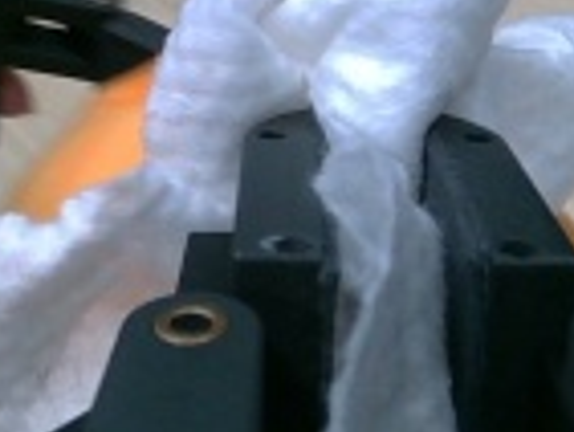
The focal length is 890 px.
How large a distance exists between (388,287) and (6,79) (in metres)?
0.139

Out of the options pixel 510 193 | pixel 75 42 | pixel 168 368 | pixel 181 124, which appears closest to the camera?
pixel 168 368

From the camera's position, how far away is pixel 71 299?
10.1 cm

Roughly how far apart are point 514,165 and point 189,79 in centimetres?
4.0

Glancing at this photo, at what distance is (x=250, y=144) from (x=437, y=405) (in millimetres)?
32

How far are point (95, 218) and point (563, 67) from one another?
7.0 cm

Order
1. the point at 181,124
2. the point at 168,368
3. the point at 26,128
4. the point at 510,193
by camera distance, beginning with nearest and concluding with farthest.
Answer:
the point at 168,368
the point at 510,193
the point at 181,124
the point at 26,128

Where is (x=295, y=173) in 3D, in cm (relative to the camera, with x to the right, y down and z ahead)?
(0.1, -0.4, 8.8)

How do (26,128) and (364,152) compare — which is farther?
(26,128)

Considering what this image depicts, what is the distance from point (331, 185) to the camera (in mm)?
89

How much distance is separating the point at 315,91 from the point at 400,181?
19mm

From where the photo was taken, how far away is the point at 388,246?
85 millimetres

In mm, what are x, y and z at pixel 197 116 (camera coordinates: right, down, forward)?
(-11, -12, 106)

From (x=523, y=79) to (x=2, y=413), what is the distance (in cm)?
8.0

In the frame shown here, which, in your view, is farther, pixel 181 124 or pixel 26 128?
pixel 26 128

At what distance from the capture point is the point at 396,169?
95mm

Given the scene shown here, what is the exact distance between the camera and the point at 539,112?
0.415 feet

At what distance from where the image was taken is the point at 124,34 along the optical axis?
174 mm

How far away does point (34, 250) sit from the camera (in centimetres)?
9.7

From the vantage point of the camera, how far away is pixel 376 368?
3.22 inches

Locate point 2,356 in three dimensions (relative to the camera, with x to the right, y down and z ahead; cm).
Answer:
(-3.1, 1.5, 9.9)

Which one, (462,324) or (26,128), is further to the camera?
(26,128)

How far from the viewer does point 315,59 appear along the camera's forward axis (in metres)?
0.112
